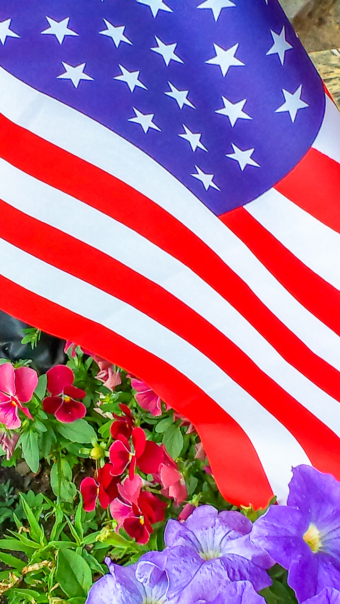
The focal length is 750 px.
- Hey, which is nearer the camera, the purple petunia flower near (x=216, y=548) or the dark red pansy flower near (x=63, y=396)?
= purple petunia flower
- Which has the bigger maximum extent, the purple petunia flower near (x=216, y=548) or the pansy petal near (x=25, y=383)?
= purple petunia flower
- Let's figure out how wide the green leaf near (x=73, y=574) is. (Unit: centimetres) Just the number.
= 2.1
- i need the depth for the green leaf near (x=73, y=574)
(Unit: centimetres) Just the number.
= 44.6
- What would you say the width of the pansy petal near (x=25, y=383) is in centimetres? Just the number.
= 1.5
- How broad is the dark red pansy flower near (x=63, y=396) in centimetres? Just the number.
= 3.0
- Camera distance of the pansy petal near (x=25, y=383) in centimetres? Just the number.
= 51.1
